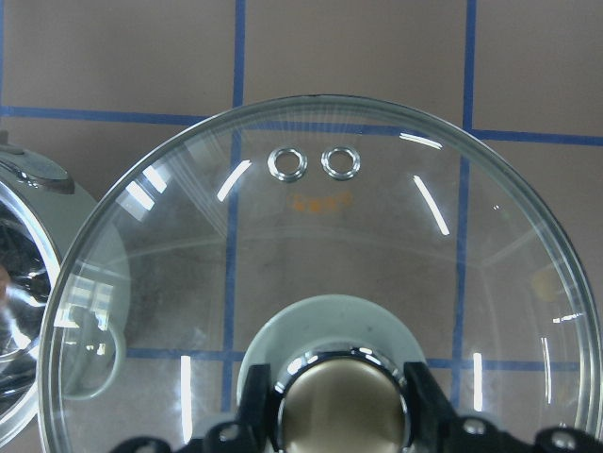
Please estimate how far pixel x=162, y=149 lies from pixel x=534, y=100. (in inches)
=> 16.0 inches
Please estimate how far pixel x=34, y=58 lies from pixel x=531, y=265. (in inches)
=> 18.9 inches
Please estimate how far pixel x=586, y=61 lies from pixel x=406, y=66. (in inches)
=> 7.4 inches
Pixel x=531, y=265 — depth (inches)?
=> 8.1 inches
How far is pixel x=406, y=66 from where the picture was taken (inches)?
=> 17.5 inches
